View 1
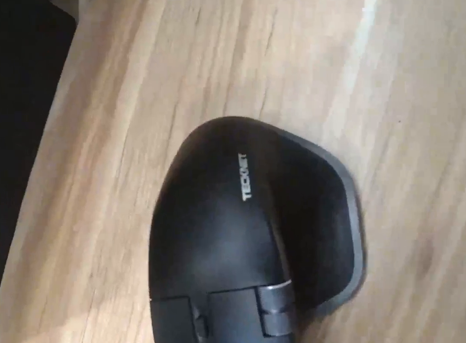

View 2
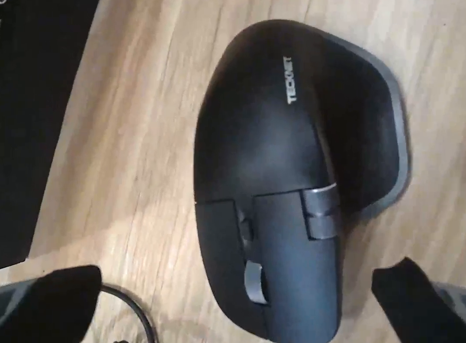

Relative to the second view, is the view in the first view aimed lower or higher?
Higher.
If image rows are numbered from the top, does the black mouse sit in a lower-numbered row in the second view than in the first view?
Yes.
